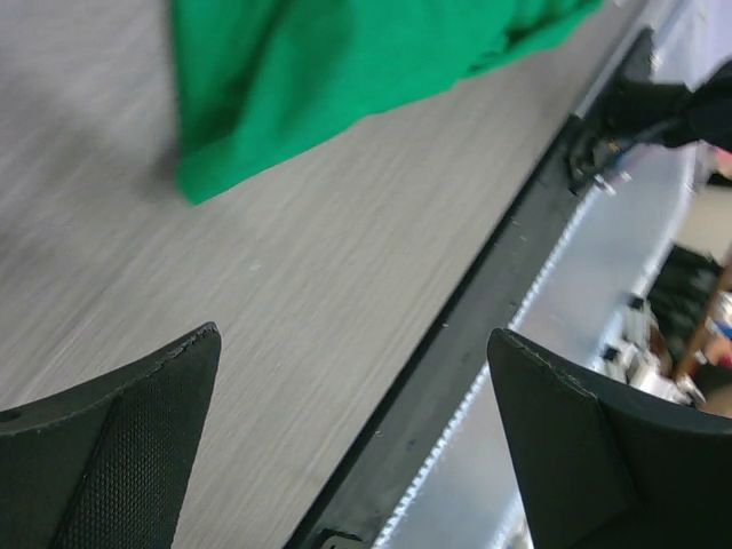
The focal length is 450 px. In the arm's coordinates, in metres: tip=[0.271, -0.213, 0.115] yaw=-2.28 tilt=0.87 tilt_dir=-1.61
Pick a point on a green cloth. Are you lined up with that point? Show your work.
Green cloth: pixel (278, 74)
Going straight down, the gripper lands at: (215, 256)
Error right in the picture ~ 0.024 m
Error up in the picture ~ 0.081 m
Picture right, in the arm's axes = (cos(yaw), sin(yaw)) = (cos(-2.28), sin(-2.28)) = (-0.651, -0.759)
Picture up, in the arm's axes = (-sin(yaw), cos(yaw)) = (0.759, -0.651)
Move = error right * picture right + error up * picture up = 0.024 * (-0.651, -0.759) + 0.081 * (0.759, -0.651) = (0.046, -0.071) m
Goal = tip + move = (0.271, -0.213) + (0.046, -0.071) = (0.317, -0.284) m
Distance to move = sqrt(0.046**2 + (-0.071)**2) = 0.085 m
Lined up (within 0.02 m)? 0.085 >= 0.02, so no
